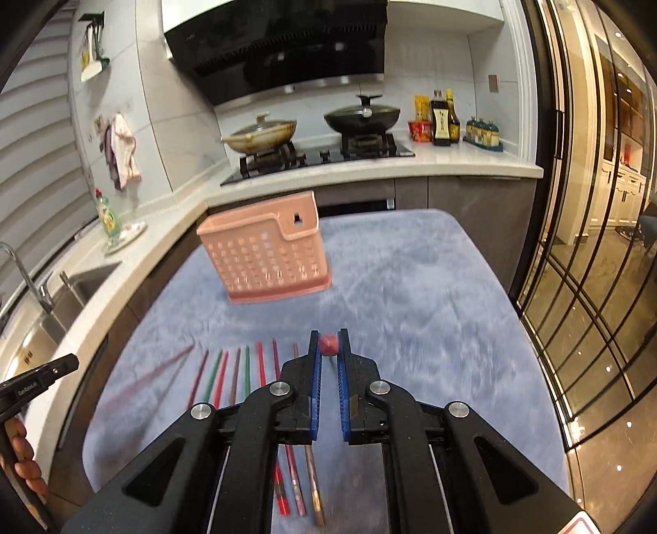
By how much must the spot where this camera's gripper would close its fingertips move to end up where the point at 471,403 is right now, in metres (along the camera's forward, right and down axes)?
(0.093, 0.154, 0.104)

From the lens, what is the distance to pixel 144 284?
53.0cm

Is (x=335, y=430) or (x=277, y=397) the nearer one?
(x=277, y=397)

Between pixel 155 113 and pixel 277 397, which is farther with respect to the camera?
pixel 155 113

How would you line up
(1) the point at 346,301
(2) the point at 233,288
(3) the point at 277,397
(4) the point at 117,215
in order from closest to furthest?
(3) the point at 277,397, (1) the point at 346,301, (2) the point at 233,288, (4) the point at 117,215

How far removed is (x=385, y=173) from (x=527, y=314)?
1.061 meters

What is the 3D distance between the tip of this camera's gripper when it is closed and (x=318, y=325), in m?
0.236

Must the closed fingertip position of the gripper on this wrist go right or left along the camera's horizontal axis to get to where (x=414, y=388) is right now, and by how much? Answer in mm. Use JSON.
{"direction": "right", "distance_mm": 94}

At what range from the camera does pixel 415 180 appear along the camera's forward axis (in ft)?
2.601

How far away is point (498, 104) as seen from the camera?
811 mm

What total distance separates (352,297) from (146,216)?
980 mm

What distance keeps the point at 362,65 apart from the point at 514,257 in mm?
1165

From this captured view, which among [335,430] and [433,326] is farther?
[433,326]

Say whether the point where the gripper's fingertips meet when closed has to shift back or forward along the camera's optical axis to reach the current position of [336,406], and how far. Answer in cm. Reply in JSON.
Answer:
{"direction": "forward", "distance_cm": 13.0}

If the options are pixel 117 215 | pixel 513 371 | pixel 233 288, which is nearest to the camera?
pixel 513 371

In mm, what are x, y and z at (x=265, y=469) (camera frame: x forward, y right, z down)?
(42, -14, 42)

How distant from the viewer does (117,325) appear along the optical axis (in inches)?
16.58

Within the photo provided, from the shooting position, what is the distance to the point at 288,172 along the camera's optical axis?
2.830 feet

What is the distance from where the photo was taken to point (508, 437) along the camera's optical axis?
0.177m

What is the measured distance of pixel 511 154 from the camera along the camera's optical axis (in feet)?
2.761

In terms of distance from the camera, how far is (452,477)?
0.141 ft

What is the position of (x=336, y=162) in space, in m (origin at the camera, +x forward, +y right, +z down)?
(0.859, 0.024, -0.412)

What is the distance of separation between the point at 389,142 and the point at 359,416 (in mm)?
1063

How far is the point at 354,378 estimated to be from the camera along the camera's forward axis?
0.080m

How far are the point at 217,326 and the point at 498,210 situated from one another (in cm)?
103.3

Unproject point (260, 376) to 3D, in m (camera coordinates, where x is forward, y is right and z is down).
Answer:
(0.303, -0.090, 0.130)

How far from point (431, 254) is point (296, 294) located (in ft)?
0.838
